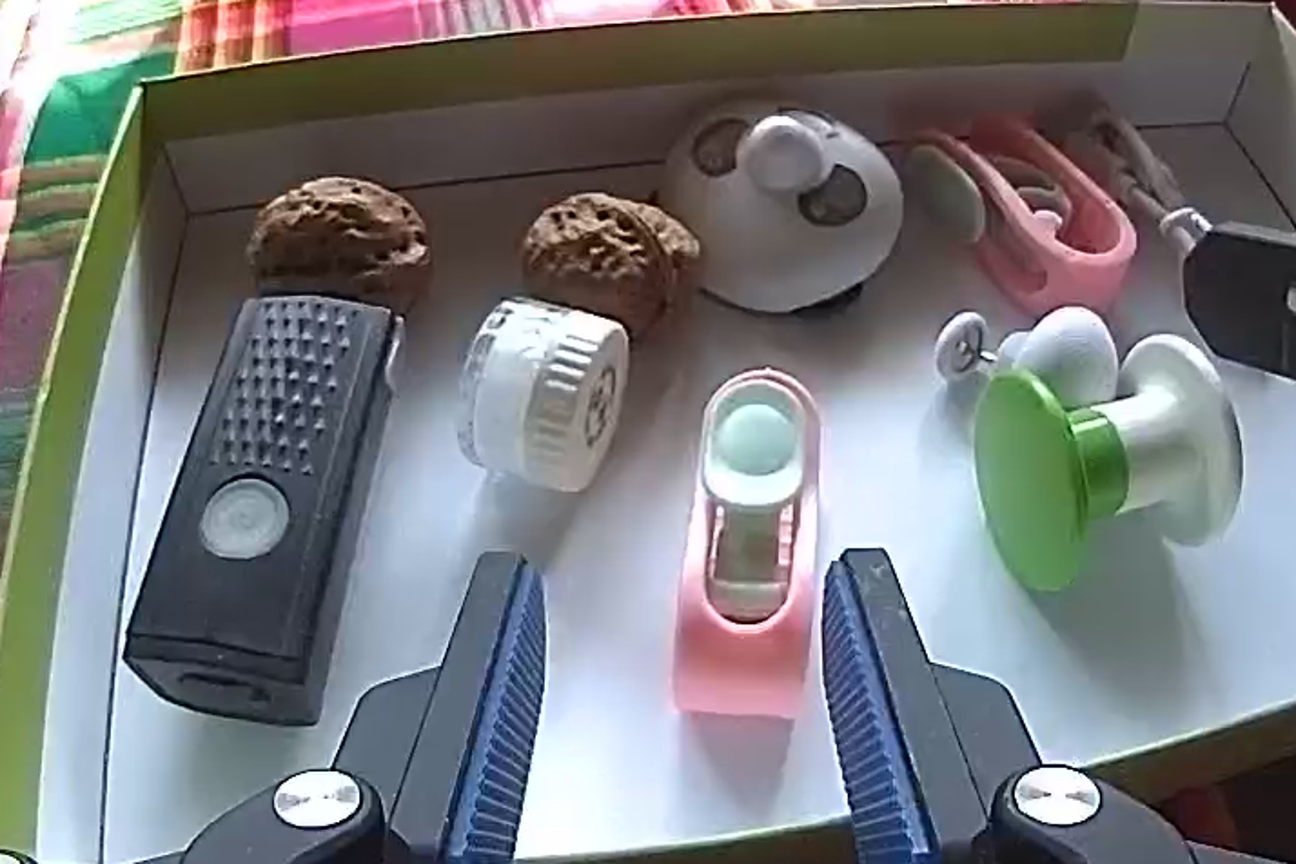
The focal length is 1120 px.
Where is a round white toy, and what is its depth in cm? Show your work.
Pixel: (779, 207)
Edges: (784, 111), (784, 314)
Size in pixels = 314 − 111 = 203 px
Physical size ≈ 3.6 cm
Distance = focal length × physical size ÷ size in pixels = 1120 × 3.6 ÷ 203 = 19.9 cm
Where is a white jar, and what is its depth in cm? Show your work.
Pixel: (543, 394)
Edges: (517, 486), (562, 306)
Size in pixels = √((562 − 517)² + (486 − 306)²) = 186 px
Physical size ≈ 2.8 cm
Distance = focal length × physical size ÷ size in pixels = 1120 × 2.8 ÷ 186 = 16.9 cm
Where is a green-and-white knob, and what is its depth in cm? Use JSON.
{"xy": [1097, 456], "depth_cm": 15.2}
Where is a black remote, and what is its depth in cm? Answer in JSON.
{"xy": [269, 500], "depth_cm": 14.7}
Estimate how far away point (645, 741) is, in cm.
14.8
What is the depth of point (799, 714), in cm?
15.2
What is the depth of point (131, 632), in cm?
13.2
